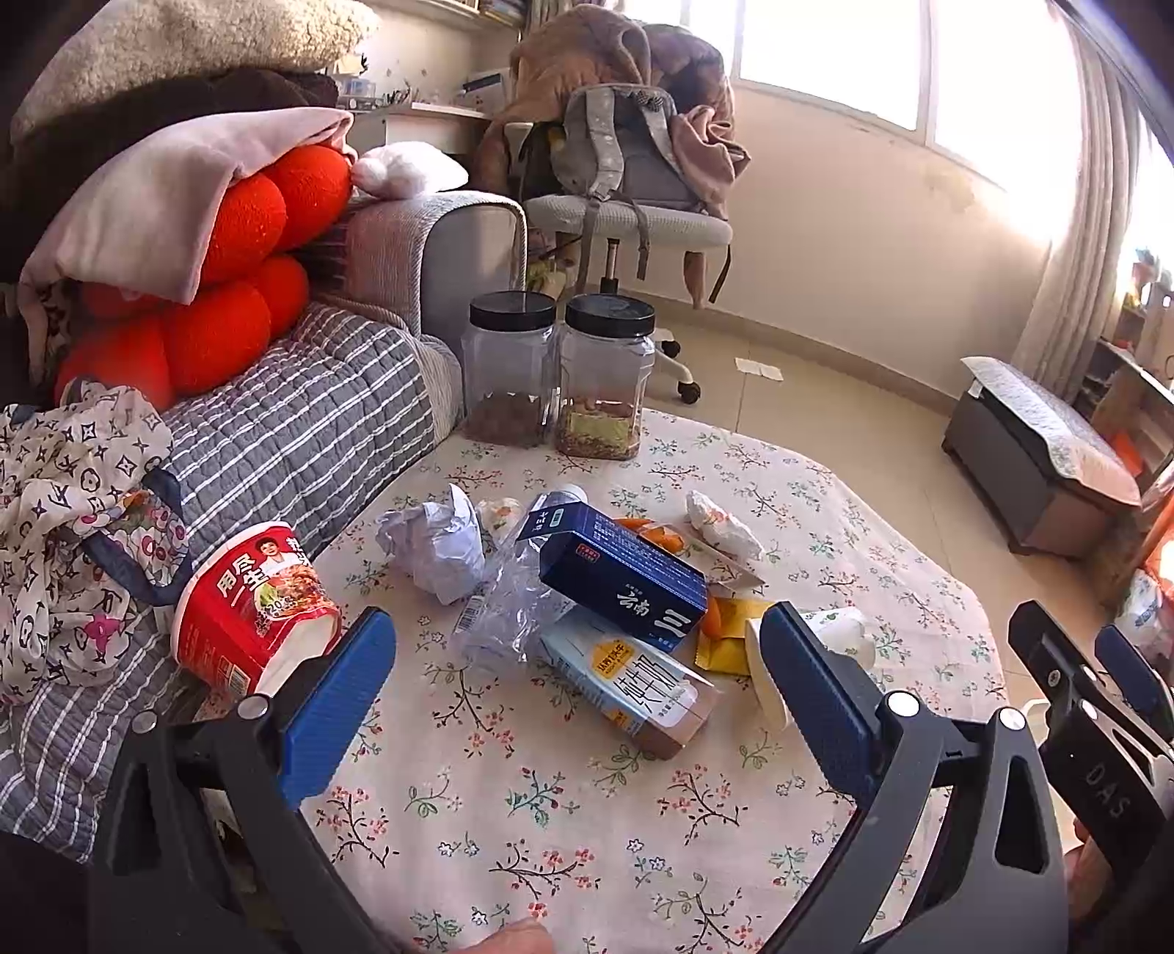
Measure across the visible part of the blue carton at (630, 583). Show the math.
True span ≈ 13.1 cm
Edge pixels: (526, 521), (696, 622)
Span in pixels = √((696 − 526)² + (622 − 521)²) = 198 px
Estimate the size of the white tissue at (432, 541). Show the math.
True span ≈ 7.5 cm
Edge pixels: (417, 505), (457, 599)
Span in pixels = √((457 − 417)² + (599 − 505)²) = 102 px
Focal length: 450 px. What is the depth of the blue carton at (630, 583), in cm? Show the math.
Distance from the camera = focal length × true span ÷ span in pixels = 450 × 13.1 ÷ 198 = 29.8 cm
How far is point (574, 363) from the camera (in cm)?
44.2
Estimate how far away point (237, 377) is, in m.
0.338
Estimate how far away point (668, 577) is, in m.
0.288
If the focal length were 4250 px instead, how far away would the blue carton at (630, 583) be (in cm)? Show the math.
Distance from the camera = focal length × true span ÷ span in pixels = 4250 × 13.1 ÷ 198 = 281.2 cm
